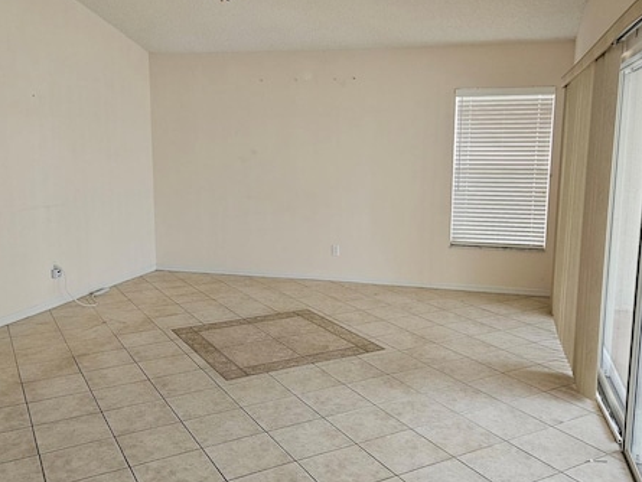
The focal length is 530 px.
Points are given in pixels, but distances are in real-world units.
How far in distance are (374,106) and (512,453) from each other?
4.11 m

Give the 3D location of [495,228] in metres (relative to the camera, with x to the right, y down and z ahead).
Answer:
(1.86, -0.13, 5.57)

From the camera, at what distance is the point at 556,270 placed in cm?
461

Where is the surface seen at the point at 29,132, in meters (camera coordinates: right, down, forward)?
(-2.49, -0.93, 4.62)

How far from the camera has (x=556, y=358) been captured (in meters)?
3.74

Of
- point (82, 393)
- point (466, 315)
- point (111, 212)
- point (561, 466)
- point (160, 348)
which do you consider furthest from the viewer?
point (111, 212)

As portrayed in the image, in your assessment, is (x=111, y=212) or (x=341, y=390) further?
(x=111, y=212)

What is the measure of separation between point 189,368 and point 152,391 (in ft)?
1.28

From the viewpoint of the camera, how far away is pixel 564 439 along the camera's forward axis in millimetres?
2661

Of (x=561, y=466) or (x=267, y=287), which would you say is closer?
(x=561, y=466)

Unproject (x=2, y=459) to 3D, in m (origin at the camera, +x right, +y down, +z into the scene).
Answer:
(-1.47, 1.01, 2.51)

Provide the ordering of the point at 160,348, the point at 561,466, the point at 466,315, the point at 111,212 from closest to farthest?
the point at 561,466
the point at 160,348
the point at 466,315
the point at 111,212

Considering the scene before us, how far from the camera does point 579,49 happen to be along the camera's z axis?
4.42 meters

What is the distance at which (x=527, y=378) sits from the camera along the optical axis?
11.1 ft

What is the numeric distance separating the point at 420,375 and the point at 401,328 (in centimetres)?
102

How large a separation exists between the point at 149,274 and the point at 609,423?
5237 millimetres

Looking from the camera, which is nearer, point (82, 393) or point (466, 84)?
point (82, 393)

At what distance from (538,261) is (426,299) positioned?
125 cm

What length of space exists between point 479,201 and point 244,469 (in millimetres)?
4024

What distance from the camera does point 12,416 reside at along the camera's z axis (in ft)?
9.61

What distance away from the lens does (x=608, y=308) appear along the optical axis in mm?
3251

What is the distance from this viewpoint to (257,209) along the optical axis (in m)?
6.38

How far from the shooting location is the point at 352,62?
19.0 feet
